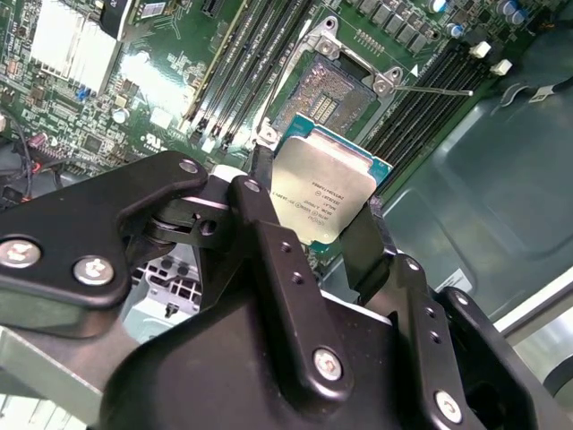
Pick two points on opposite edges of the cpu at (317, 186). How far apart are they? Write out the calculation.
Real span ≈ 4.2 cm
Edge pixels: (272, 160), (358, 210)
Apparent span = sqrt((358 - 272)^2 + (210 - 160)^2) = 99 px
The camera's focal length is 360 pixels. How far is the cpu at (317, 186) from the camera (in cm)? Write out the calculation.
Depth = focal length * real span / apparent span = 360 * 4.2 / 99 = 15.3 cm
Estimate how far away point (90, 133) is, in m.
0.259
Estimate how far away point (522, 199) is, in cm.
18.8
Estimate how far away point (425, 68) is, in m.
0.239
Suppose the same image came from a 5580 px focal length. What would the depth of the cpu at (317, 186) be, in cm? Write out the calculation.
Depth = focal length * real span / apparent span = 5580 * 4.2 / 99 = 236.7 cm
